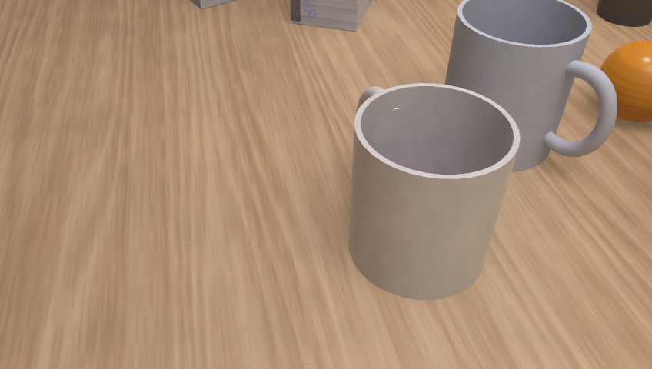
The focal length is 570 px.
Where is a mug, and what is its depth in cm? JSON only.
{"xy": [420, 211], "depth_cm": 26.4}
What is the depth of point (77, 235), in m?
0.34
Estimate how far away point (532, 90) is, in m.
0.34
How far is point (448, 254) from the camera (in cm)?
28.3
